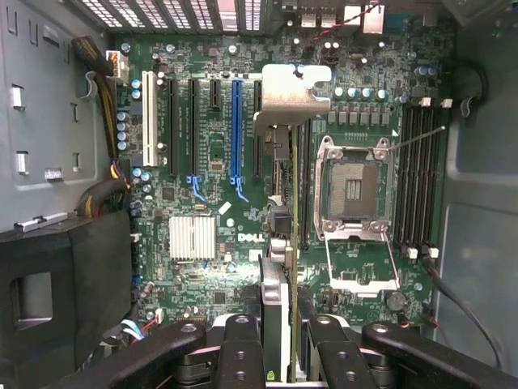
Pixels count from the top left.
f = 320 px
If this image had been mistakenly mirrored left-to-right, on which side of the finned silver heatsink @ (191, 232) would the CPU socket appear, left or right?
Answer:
left
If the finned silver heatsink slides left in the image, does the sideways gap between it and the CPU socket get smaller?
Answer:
no
